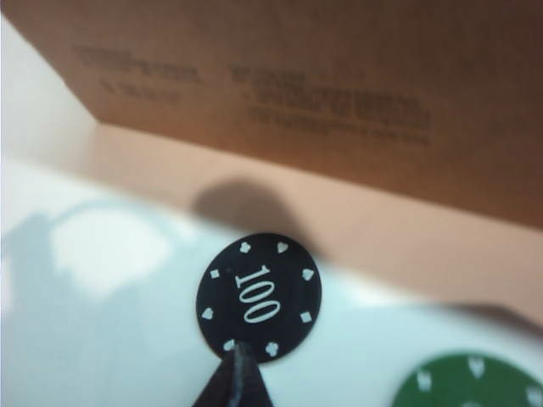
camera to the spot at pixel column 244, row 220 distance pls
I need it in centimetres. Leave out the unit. 12.8
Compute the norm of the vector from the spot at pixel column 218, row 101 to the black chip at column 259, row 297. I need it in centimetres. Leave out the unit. 6.1
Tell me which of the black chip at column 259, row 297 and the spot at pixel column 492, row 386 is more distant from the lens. black chip at column 259, row 297
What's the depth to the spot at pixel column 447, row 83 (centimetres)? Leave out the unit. 7.8
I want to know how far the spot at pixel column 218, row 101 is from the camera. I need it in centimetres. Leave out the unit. 12.1
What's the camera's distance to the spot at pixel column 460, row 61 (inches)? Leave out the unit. 2.9
